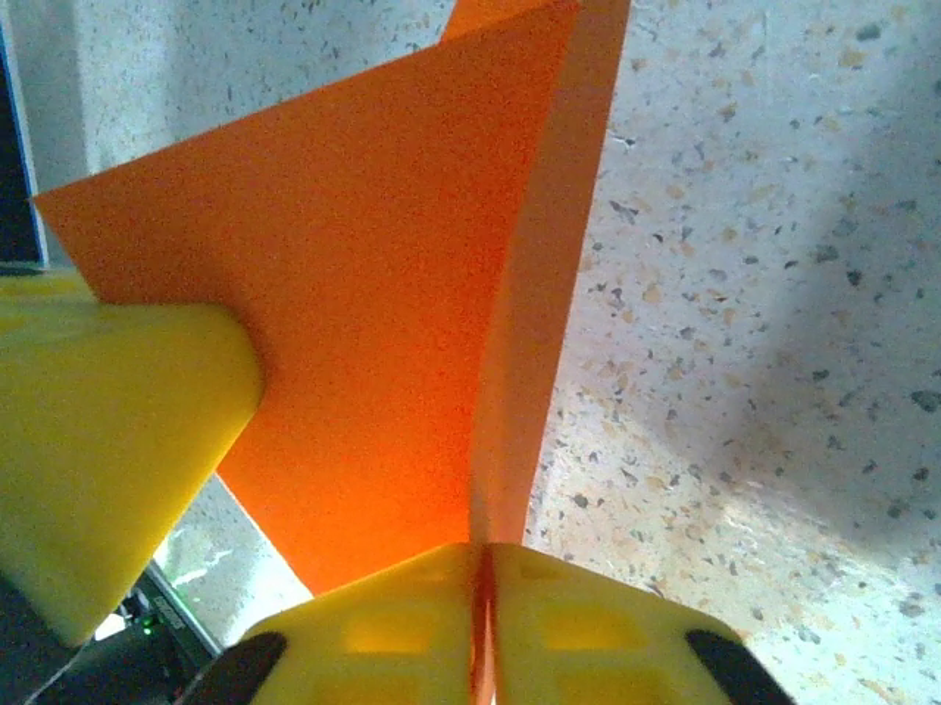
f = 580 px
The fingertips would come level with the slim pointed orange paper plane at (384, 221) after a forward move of 0.4 inches.
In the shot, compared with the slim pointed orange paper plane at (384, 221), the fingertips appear lower.
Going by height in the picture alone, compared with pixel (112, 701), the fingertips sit higher.
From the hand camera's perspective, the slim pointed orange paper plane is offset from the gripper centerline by 2.1 inches up.
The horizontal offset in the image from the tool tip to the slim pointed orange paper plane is 0.5 inches to the left.
